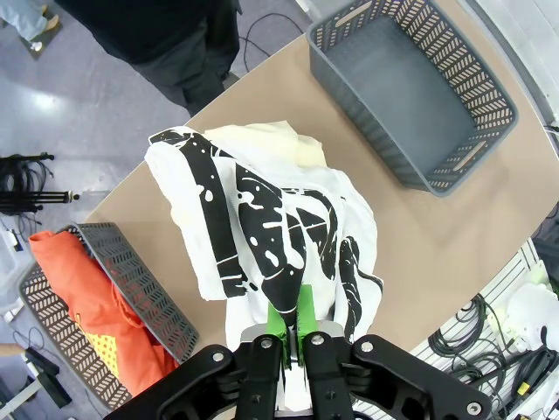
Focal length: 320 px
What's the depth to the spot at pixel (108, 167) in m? 1.42
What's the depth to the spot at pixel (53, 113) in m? 1.41
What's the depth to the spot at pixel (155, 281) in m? 0.54
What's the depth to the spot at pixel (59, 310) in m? 0.50
